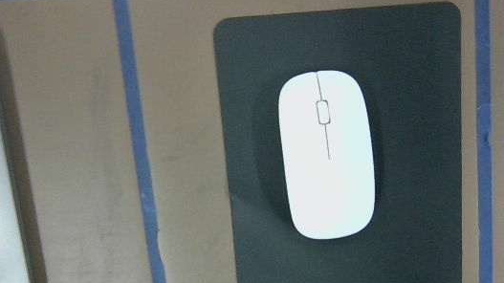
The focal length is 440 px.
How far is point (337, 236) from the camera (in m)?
0.304
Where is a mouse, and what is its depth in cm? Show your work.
Position in the image: (326, 138)
Edge pixels: (317, 70), (337, 237)
Apparent size = sqrt((337 - 317)^2 + (237 - 70)^2) = 168 px
Actual size ≈ 11.1 cm
Distance from the camera = focal length * actual size / apparent size = 440 * 11.1 / 168 = 29.1 cm
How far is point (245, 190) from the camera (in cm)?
31.1
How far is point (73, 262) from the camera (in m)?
0.318
